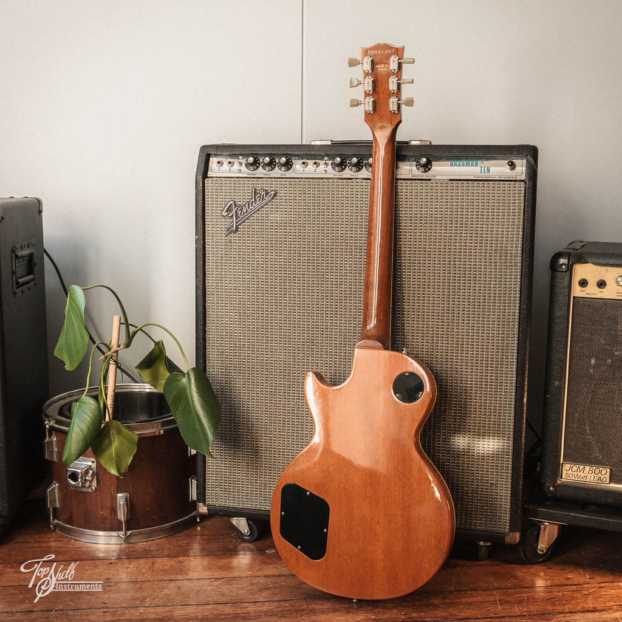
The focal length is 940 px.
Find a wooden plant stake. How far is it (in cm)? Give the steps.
Position in the image: (113, 367)
Opposite edges: (108, 420), (117, 315)
Apparent size = √((117 − 108)² + (420 − 315)²) = 105 px
Physical size ≈ 20.6 cm
Distance from the camera = focal length × physical size ÷ apparent size = 940 × 20.6 ÷ 105 = 184.4 cm
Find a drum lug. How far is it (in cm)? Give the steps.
Position in the image: (123, 512)
Opposite edges: (123, 492), (124, 539)
Apparent size = √((124 − 123)² + (539 − 492)²) = 47 px
Physical size ≈ 9.0 cm
Distance from the camera = focal length × physical size ÷ apparent size = 940 × 9.0 ÷ 47 = 180.0 cm
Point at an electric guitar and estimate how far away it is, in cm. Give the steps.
Position in the image: (367, 420)
Opposite edges: (360, 596), (386, 44)
Apparent size = √((386 − 360)² + (596 − 44)²) = 553 px
Physical size ≈ 96.5 cm
Distance from the camera = focal length × physical size ÷ apparent size = 940 × 96.5 ÷ 553 = 164.0 cm
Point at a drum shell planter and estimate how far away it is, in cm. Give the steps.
Position in the image: (131, 492)
Opposite edges: (110, 543), (137, 385)
Apparent size = √((137 − 110)² + (543 − 385)²) = 160 px
Physical size ≈ 31.6 cm
Distance from the camera = focal length × physical size ÷ apparent size = 940 × 31.6 ÷ 160 = 185.7 cm
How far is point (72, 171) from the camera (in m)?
2.14
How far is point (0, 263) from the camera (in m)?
1.78
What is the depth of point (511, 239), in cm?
168.3
